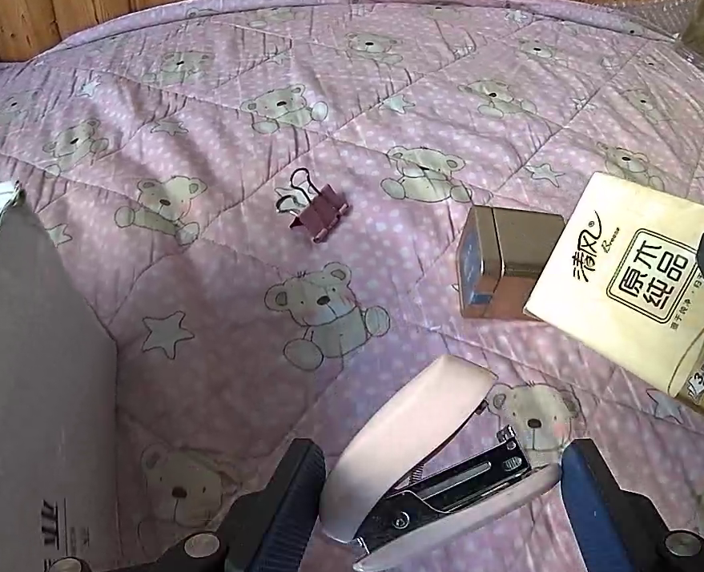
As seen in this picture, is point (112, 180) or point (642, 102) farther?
point (642, 102)

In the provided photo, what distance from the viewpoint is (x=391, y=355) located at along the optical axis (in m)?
0.249

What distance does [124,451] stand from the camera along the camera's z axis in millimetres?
210

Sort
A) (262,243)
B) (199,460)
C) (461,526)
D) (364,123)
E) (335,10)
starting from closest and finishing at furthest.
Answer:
(461,526) → (199,460) → (262,243) → (364,123) → (335,10)

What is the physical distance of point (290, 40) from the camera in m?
0.436

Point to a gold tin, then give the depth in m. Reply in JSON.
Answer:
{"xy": [507, 266], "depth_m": 0.229}

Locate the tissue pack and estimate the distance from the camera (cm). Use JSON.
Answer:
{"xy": [634, 290], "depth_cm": 12.0}

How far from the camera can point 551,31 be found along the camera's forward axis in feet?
1.608

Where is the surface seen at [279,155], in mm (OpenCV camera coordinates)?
(-52, -91, 333)

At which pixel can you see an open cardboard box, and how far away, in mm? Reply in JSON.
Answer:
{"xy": [34, 418], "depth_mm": 135}

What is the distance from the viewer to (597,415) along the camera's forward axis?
229 mm

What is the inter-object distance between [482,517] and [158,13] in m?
0.555

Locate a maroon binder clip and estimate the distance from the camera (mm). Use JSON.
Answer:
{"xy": [318, 214], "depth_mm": 292}

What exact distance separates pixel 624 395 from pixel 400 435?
0.615 feet

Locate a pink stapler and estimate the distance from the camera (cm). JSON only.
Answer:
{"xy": [414, 461], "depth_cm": 10.7}

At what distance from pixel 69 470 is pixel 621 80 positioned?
0.562 meters

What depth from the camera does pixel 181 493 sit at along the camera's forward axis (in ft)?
0.665

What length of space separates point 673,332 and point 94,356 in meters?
0.219

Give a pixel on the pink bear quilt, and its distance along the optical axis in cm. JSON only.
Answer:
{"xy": [442, 114], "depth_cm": 37.1}

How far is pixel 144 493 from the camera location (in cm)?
20.2

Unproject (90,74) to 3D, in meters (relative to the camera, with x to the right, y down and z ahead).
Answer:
(-0.262, -0.204, 0.400)

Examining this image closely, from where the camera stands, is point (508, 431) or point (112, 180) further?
point (112, 180)

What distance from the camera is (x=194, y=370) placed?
24.0 cm
